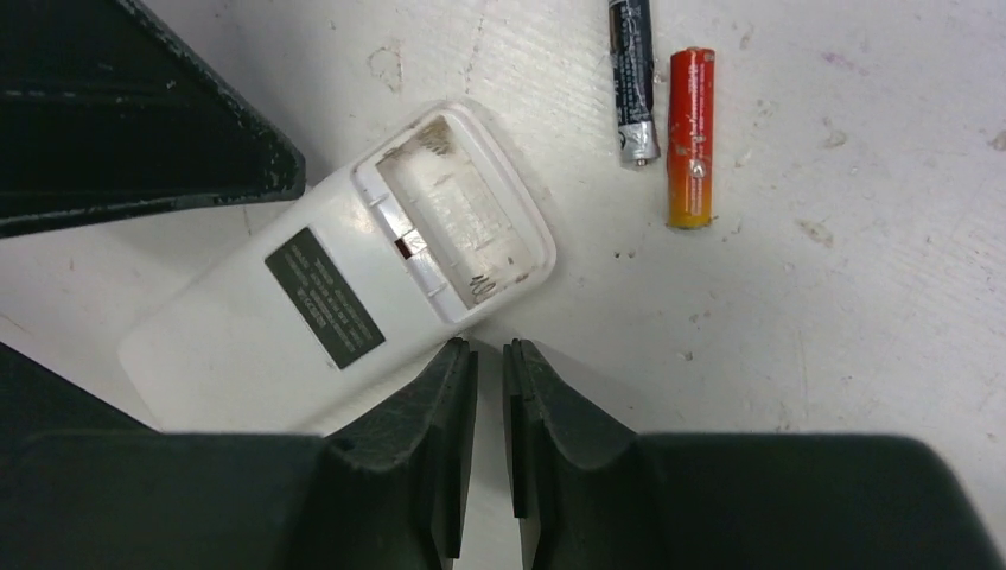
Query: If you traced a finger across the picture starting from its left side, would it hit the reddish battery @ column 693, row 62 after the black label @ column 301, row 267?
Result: Yes
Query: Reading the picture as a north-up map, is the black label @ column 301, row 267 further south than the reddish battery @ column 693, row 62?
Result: Yes
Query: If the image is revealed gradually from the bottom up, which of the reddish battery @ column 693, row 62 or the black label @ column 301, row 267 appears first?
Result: The black label
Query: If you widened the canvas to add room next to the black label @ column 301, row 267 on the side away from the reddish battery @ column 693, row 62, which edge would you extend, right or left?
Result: Left
